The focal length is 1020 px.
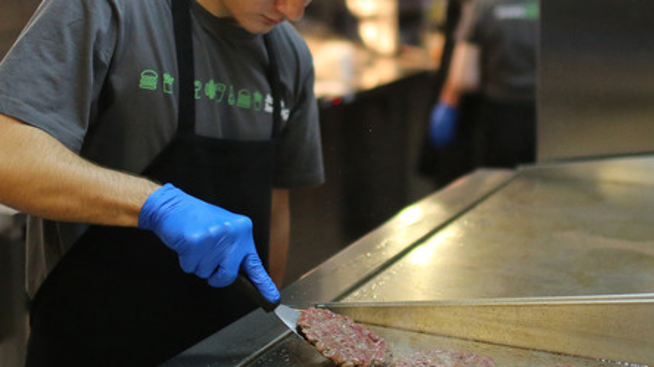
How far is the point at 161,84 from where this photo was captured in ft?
5.27

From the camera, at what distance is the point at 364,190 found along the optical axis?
3.58m

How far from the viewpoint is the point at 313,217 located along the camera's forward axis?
8.07 ft

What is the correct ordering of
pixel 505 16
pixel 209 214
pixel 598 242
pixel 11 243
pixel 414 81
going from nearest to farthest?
pixel 209 214 → pixel 598 242 → pixel 11 243 → pixel 505 16 → pixel 414 81

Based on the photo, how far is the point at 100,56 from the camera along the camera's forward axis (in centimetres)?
153

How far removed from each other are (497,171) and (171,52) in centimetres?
120

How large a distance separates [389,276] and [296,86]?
40 centimetres

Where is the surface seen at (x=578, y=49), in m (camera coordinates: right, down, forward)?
(0.64, -0.34, 2.56)

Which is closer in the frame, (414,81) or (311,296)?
(311,296)

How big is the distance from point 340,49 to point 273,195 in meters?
3.06

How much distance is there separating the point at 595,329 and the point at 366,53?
469 centimetres

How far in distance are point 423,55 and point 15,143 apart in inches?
209

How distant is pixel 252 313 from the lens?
159cm

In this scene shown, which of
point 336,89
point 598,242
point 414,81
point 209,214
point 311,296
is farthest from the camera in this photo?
point 414,81

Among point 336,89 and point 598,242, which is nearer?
point 598,242

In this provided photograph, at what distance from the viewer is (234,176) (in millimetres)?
1701

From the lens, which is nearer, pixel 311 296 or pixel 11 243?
pixel 311 296

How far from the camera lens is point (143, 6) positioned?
160cm

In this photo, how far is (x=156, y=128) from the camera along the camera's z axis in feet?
5.31

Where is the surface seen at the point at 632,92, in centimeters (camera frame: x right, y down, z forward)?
(77, -23, 253)

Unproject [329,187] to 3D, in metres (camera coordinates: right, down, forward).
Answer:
(0.01, 0.01, 2.35)

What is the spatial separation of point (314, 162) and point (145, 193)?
59 centimetres

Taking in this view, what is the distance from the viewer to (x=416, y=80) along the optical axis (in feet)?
18.3
